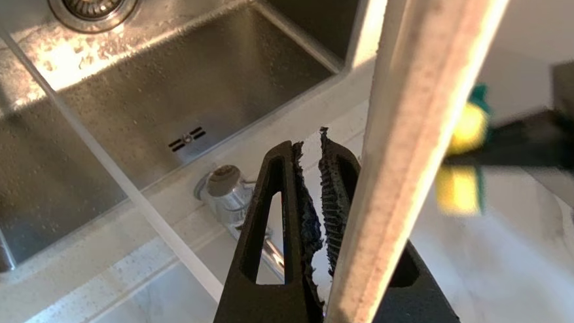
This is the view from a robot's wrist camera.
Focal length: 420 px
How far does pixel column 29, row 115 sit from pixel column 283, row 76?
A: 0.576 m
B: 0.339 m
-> B
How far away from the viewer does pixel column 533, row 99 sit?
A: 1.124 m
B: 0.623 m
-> B
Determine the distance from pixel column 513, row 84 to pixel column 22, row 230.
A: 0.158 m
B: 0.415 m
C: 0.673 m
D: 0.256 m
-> C
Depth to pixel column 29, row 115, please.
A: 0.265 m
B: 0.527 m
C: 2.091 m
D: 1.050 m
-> B
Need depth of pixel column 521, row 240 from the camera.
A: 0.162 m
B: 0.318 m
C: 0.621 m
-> C
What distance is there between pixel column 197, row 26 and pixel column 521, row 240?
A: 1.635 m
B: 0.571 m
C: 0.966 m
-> B
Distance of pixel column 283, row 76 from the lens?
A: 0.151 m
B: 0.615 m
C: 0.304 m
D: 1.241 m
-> B
